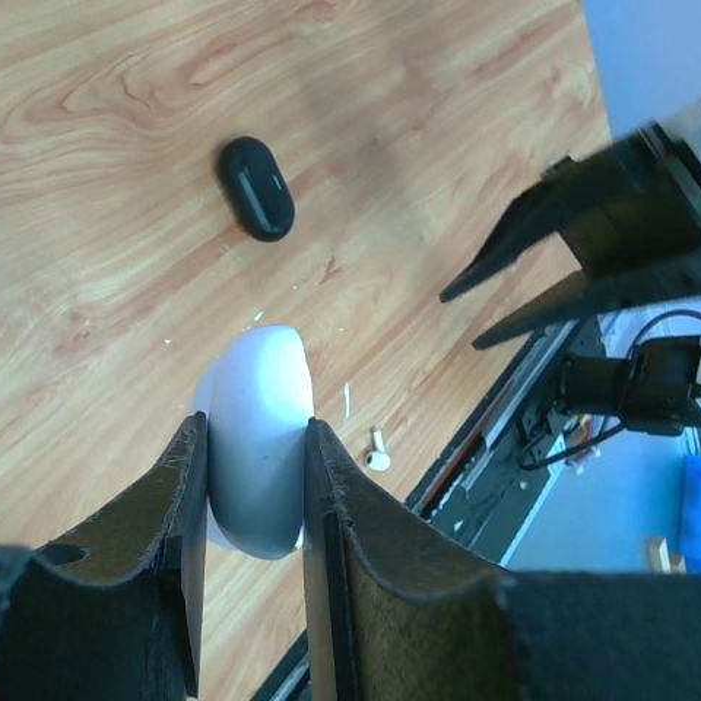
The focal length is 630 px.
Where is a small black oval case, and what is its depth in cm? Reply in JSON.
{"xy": [251, 178], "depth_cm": 38.2}
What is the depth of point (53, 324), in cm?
32.9
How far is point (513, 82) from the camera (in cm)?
61.0
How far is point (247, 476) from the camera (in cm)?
13.0
